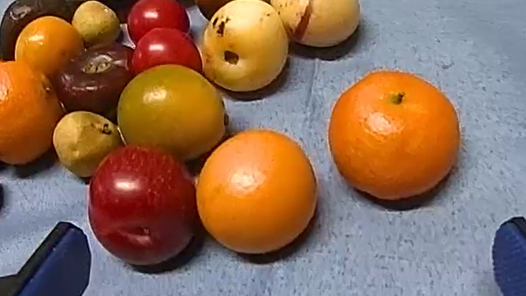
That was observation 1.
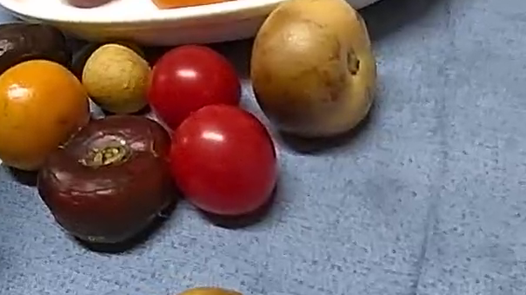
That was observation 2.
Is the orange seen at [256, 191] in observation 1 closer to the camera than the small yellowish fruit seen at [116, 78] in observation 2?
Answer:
Yes
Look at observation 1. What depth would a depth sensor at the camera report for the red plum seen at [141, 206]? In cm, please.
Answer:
13.9 centimeters
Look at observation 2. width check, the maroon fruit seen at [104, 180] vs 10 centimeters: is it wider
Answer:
No
